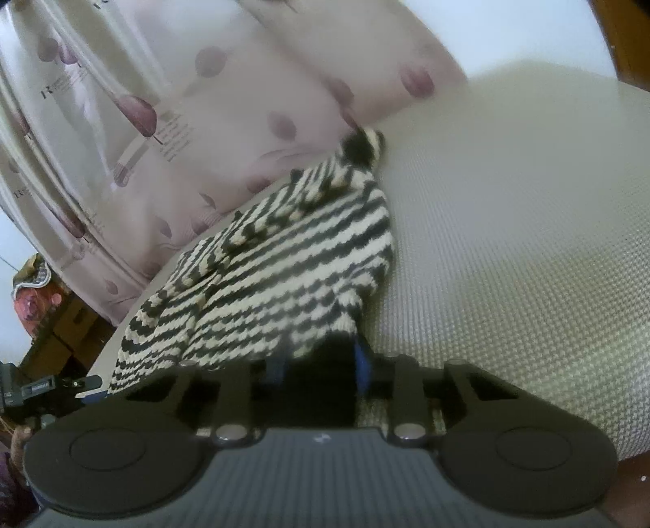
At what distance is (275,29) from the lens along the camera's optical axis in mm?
425

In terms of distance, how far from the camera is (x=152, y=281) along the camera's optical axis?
34.21 inches

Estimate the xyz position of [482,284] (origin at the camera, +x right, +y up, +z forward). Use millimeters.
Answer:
(84, -8, 142)

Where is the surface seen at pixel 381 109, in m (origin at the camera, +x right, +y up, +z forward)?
(0.119, 0.314, 0.529)

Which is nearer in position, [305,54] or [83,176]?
[305,54]

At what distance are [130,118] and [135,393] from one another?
733 mm

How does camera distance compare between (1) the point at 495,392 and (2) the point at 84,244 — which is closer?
(1) the point at 495,392

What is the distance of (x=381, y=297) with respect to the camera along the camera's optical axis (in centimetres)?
18.3

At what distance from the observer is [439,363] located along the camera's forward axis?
127 mm

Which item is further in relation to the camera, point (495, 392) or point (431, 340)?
point (431, 340)

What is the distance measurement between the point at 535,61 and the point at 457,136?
0.31 meters

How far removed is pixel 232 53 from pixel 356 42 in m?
0.26

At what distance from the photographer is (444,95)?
44.0 cm

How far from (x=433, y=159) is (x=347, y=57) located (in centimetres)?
34.2

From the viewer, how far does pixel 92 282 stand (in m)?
1.06

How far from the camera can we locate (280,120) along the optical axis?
1.972 ft

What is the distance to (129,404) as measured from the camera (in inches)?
2.26

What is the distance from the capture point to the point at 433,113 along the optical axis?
39.6 centimetres

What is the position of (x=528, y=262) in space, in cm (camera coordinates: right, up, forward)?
(10.6, 0.3, 12.9)

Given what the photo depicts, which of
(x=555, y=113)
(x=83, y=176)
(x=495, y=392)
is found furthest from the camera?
(x=83, y=176)

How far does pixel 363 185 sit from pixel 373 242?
0.10m

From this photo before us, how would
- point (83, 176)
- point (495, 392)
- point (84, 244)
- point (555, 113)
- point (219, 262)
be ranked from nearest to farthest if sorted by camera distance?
point (495, 392), point (555, 113), point (219, 262), point (83, 176), point (84, 244)

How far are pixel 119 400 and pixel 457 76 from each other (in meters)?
0.65
